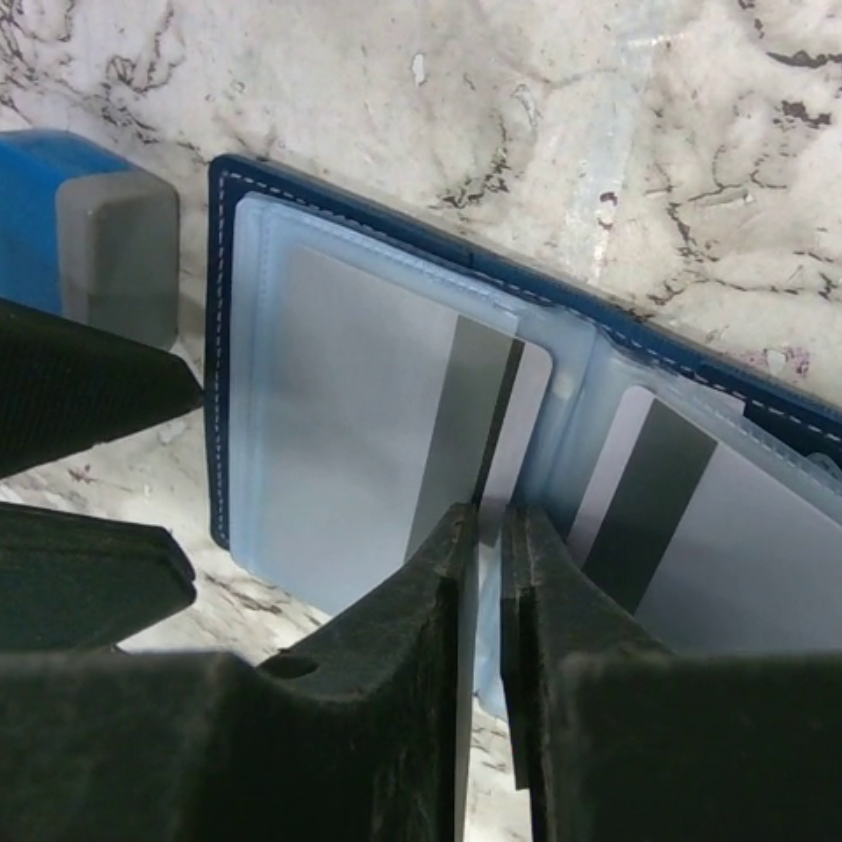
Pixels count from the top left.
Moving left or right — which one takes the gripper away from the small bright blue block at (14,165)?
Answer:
right
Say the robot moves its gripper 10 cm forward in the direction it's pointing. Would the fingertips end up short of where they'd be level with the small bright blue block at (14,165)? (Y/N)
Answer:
N
